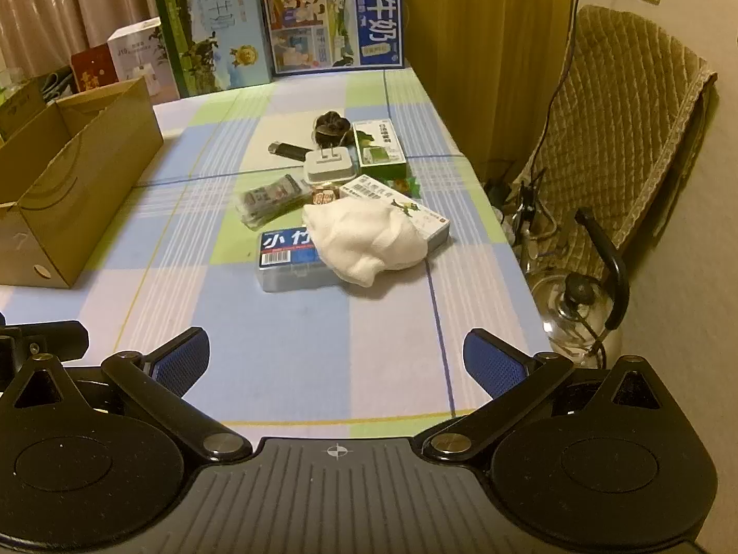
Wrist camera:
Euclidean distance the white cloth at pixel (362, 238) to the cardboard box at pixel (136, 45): 27.1 in
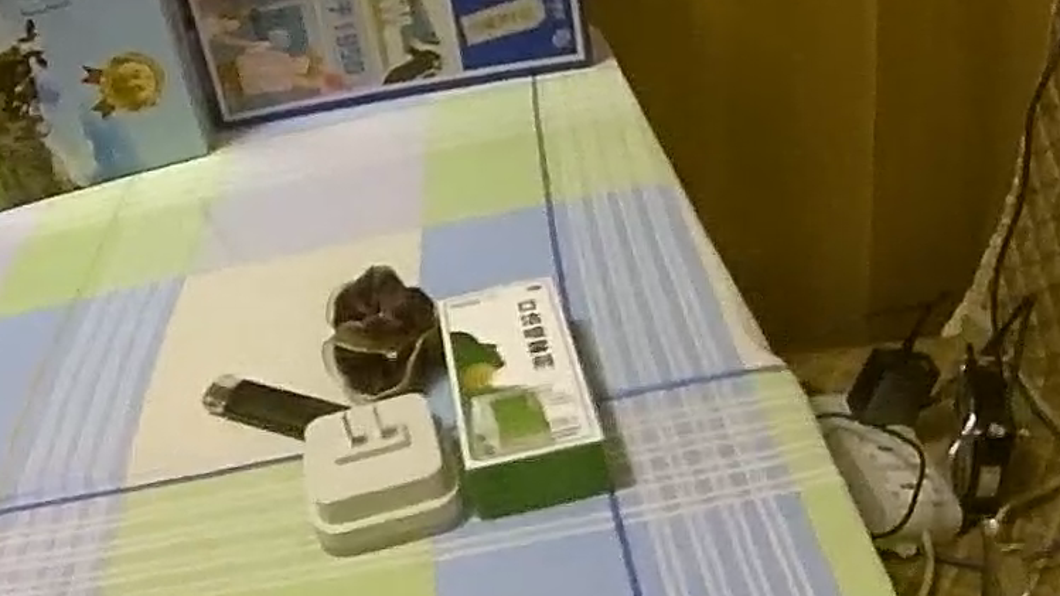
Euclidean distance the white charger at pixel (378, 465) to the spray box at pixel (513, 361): 3.0 in
